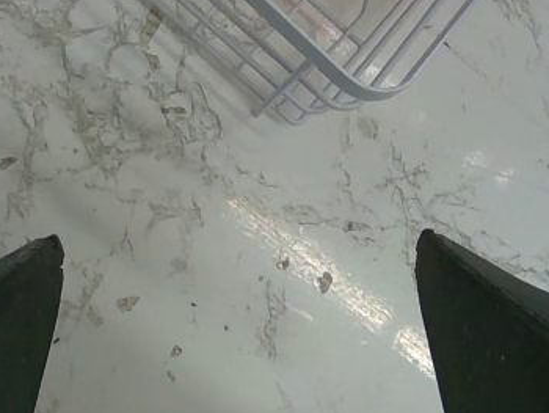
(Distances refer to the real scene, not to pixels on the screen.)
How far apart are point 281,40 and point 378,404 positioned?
20.6 centimetres

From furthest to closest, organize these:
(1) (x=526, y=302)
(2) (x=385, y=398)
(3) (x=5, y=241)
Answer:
(2) (x=385, y=398), (3) (x=5, y=241), (1) (x=526, y=302)

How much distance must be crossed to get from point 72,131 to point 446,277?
8.97 inches

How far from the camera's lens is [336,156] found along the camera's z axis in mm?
346

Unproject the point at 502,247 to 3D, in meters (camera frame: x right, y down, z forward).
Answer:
(0.134, 0.024, 0.370)

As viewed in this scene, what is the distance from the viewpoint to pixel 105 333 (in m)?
0.294

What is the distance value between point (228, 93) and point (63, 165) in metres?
0.095

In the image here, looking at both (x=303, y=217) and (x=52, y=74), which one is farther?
(x=303, y=217)

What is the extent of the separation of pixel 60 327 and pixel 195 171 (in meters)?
0.101

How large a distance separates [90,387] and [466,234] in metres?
0.222

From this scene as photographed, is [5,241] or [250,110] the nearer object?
[5,241]

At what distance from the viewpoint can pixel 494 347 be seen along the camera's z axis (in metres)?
0.105

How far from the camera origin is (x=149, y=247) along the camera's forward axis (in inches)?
12.06

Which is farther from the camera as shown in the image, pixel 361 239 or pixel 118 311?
pixel 361 239

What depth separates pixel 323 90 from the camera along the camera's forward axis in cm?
35.0

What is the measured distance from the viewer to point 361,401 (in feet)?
1.075

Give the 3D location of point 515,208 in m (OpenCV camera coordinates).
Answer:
(0.145, 0.001, 0.378)

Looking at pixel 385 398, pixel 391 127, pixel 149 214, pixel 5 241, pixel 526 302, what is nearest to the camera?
pixel 526 302

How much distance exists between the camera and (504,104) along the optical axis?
388 mm

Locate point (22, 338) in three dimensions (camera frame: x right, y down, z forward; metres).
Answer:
(-0.051, 0.026, 0.122)

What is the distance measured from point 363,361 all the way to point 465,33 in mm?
212

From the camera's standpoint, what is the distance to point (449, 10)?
388 mm

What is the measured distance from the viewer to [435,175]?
364 mm
